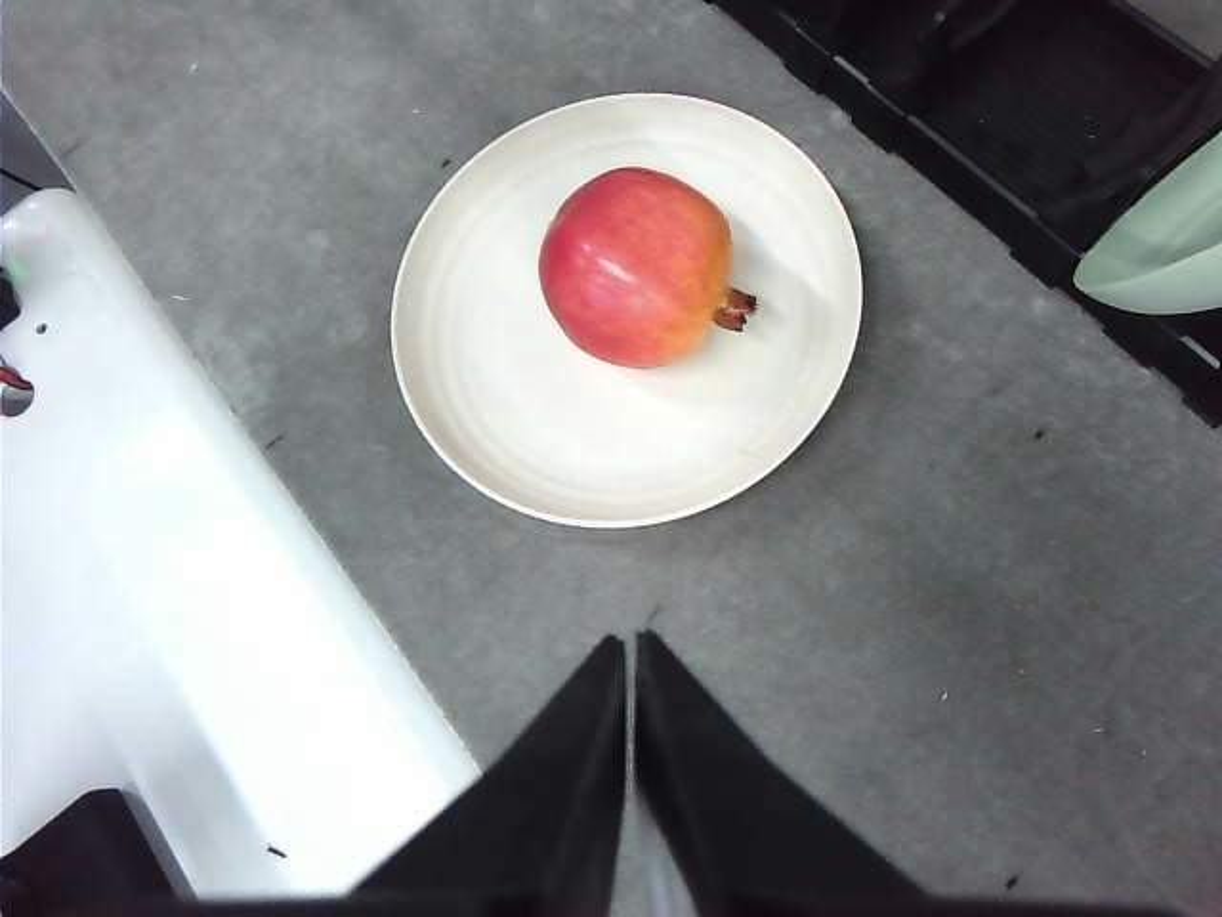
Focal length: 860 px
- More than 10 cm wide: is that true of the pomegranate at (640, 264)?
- no
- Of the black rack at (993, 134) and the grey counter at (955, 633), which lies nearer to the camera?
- the grey counter
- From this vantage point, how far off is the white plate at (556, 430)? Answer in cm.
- 37.6 cm
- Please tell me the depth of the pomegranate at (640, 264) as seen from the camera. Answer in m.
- 0.312 m
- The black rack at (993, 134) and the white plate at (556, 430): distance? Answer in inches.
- 9.2 in
